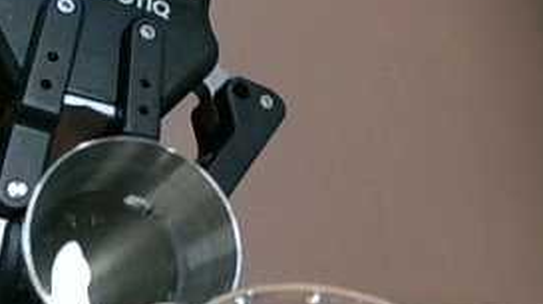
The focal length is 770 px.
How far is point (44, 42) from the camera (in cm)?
19.8
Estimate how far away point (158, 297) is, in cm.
20.4
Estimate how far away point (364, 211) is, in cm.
37.6
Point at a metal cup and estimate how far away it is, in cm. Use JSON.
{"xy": [132, 229], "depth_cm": 20.9}
